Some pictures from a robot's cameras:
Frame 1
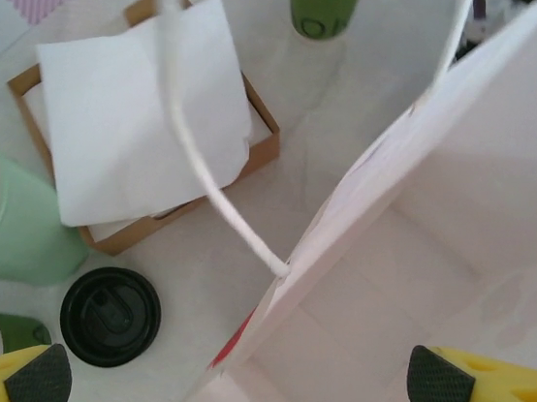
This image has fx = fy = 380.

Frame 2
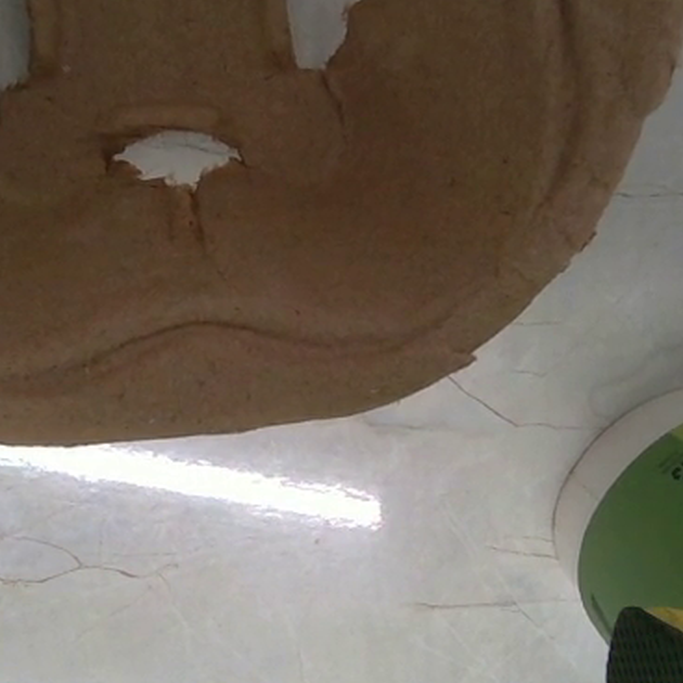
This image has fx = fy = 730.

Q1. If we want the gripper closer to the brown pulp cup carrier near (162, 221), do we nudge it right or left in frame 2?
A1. Left

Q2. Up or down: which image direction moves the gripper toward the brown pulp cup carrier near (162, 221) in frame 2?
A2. Up

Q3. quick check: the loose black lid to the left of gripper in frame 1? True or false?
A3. True

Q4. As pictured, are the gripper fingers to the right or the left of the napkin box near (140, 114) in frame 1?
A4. Right

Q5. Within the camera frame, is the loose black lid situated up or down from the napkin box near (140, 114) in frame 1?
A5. Down

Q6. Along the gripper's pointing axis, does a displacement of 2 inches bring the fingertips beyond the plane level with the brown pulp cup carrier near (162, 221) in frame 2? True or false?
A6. True

